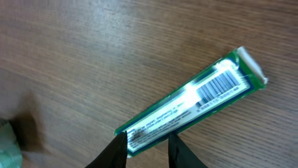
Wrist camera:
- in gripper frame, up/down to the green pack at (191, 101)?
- Up 2.7 centimeters
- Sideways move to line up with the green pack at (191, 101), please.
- Right 2.4 centimeters
